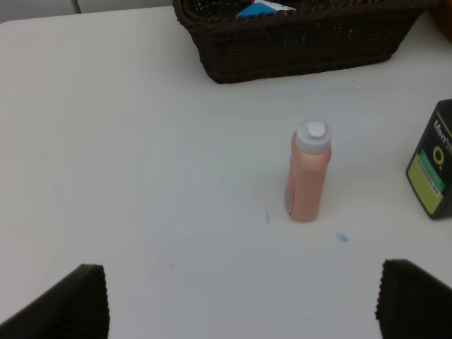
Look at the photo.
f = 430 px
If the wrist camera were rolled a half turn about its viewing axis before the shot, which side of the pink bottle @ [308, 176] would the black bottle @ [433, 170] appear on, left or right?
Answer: left
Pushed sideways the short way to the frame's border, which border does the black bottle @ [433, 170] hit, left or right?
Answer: right
